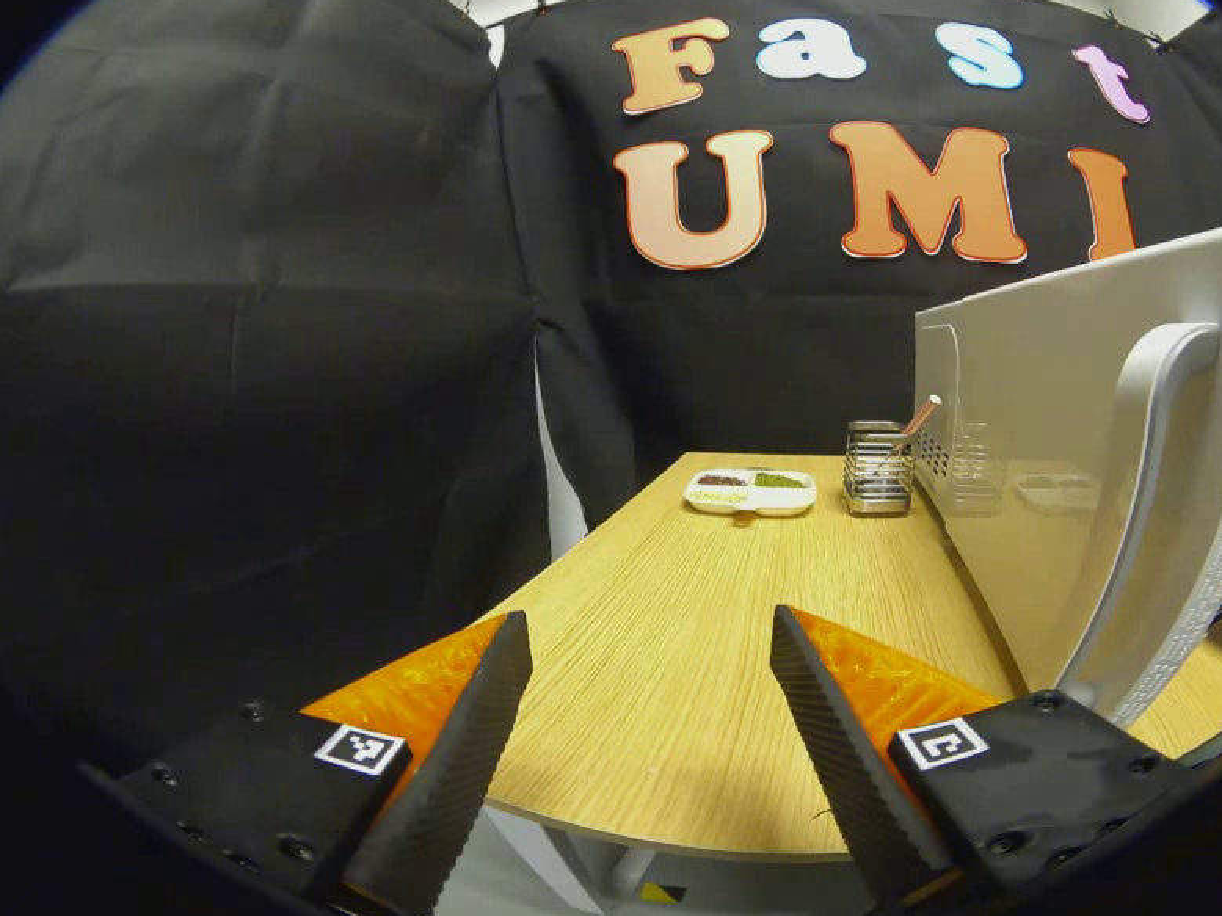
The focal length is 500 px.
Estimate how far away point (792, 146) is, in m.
0.812
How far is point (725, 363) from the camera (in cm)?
94.0
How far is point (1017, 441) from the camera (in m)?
0.262
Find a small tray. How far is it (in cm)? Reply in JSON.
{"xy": [750, 491], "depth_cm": 61.5}
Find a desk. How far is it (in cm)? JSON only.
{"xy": [656, 614], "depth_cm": 33.9}
